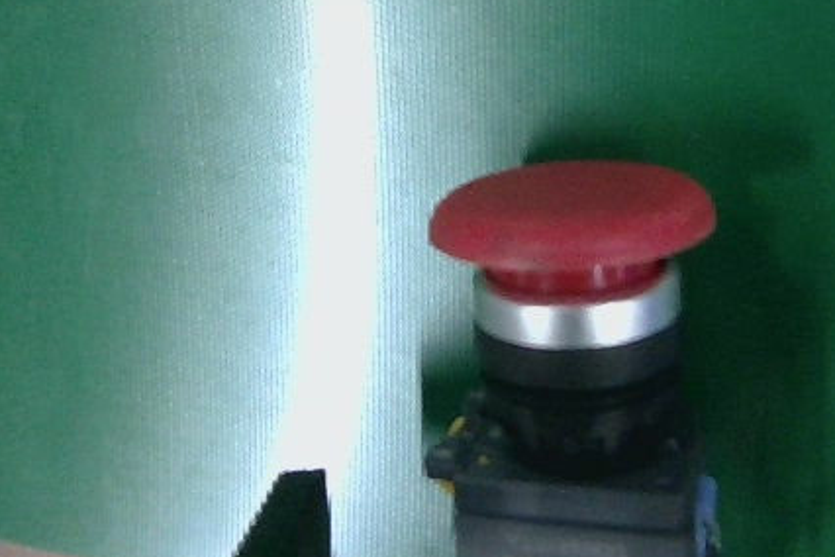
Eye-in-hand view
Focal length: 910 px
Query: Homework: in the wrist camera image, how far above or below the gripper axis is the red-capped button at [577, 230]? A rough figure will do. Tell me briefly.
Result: Shift 53mm up to line up.
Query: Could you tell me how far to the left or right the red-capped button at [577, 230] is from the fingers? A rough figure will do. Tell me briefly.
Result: Maybe 4mm left.
